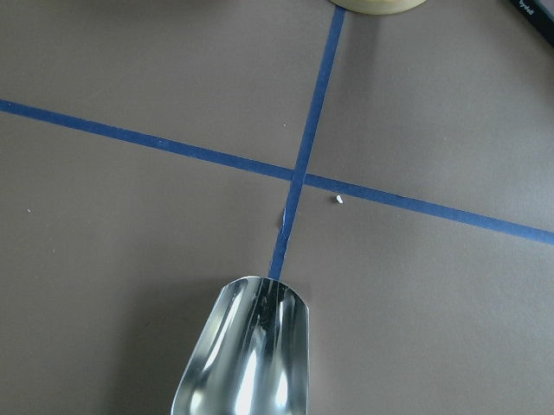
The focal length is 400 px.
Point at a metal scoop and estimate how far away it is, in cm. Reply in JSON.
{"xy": [247, 367], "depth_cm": 30.5}
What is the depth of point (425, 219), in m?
0.338
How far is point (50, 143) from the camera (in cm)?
34.3
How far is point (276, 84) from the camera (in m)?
0.349
